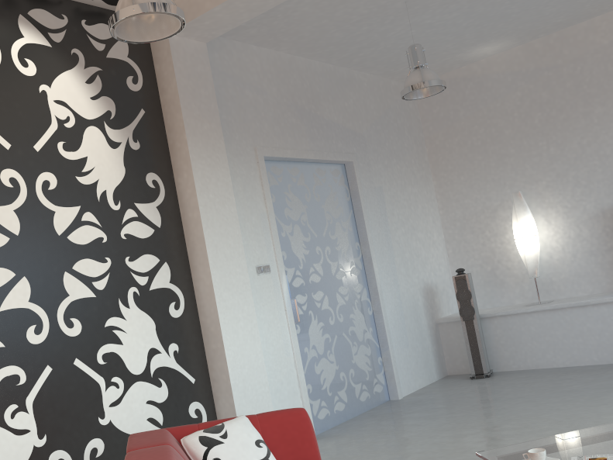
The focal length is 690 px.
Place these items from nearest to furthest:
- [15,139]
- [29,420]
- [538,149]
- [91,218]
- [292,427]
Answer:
1. [292,427]
2. [29,420]
3. [15,139]
4. [91,218]
5. [538,149]

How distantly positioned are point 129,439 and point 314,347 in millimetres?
3108

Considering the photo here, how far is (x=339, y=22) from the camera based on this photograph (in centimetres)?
609

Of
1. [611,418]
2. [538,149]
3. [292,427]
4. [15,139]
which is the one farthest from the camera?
[538,149]

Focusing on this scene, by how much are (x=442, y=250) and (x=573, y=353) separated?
197 centimetres

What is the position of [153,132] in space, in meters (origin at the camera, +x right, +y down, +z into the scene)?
(-1.13, -0.72, 5.02)

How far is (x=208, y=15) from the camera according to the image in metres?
4.88

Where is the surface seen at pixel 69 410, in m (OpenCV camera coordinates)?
(-1.42, 1.08, 4.03)

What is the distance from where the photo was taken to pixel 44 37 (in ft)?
14.5

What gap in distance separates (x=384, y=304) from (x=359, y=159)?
5.05ft

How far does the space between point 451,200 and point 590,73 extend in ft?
6.68

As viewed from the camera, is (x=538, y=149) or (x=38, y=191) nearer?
(x=38, y=191)

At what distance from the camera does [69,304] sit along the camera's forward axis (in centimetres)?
418

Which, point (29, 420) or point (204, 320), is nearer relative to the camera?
point (29, 420)

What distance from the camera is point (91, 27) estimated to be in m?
4.77

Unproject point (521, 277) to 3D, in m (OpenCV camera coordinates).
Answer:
(2.45, 0.54, 7.97)

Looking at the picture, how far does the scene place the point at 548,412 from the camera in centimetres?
536

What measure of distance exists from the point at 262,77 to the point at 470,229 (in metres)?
3.43

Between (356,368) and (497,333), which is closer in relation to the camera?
(356,368)

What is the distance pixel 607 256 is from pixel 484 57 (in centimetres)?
261

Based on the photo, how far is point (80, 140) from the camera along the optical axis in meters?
4.49

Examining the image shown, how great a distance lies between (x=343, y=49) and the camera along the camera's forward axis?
6.80m

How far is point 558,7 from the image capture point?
685 centimetres
